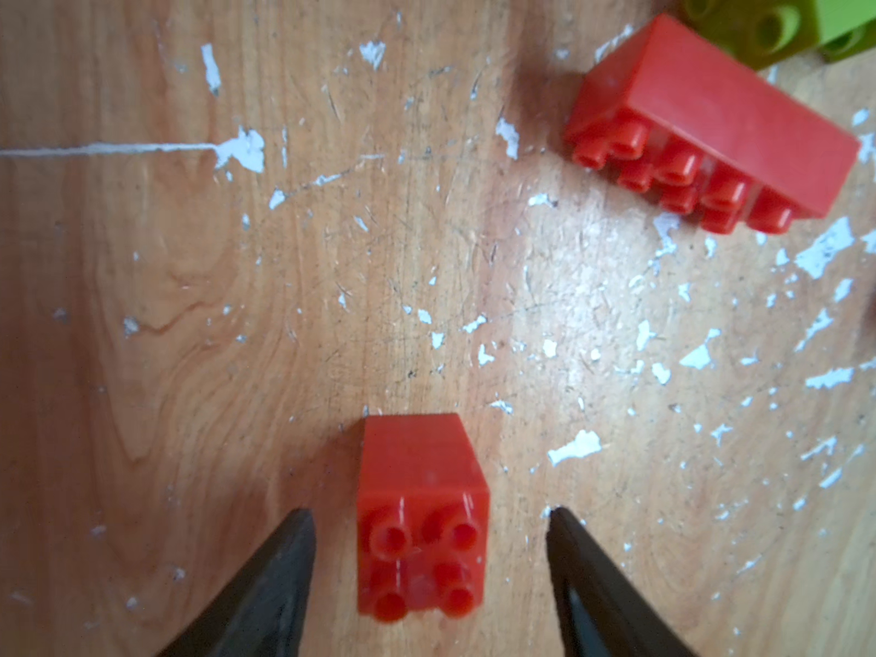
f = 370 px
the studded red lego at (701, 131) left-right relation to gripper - right
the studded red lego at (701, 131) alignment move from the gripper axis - right by 6.8 cm, then up by 8.6 cm
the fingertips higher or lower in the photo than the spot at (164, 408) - lower
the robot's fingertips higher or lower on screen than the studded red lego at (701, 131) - lower
